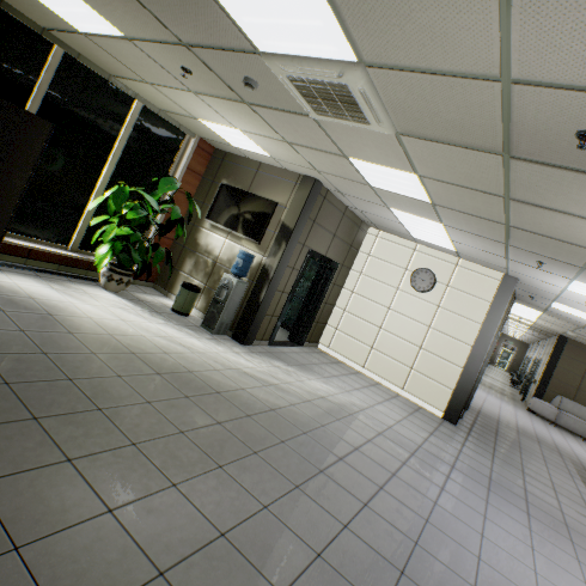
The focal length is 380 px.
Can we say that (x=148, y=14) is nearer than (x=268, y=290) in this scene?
Yes

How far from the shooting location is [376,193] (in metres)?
6.00

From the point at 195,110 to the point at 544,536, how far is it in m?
7.37

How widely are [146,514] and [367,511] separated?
1.99 meters

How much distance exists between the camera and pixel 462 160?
342cm

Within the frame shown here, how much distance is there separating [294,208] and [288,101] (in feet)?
10.1

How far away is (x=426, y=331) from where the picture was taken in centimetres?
847

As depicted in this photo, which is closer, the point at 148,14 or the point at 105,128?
the point at 148,14

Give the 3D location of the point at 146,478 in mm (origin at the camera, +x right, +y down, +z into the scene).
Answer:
(-1005, 1271, 2846)

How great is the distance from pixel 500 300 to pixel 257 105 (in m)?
6.29

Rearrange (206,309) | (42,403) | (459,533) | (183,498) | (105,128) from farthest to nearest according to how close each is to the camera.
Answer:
(206,309) → (105,128) → (459,533) → (42,403) → (183,498)

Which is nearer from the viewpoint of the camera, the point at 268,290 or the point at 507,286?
the point at 268,290

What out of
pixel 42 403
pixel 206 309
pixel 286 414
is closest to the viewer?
pixel 42 403

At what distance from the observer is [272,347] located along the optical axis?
7.79 metres

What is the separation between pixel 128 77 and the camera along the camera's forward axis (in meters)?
5.62

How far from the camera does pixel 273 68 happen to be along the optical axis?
315 centimetres

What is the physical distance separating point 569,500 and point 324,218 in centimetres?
637

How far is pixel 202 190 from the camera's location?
26.6 feet

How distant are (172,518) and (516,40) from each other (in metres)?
3.39

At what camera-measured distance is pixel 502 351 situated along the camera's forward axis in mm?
36767

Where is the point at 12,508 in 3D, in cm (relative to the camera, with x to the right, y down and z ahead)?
(-147, 113, 223)

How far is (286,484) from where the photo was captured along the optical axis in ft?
11.4

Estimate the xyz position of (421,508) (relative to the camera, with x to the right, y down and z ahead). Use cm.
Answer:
(132, 218, 405)
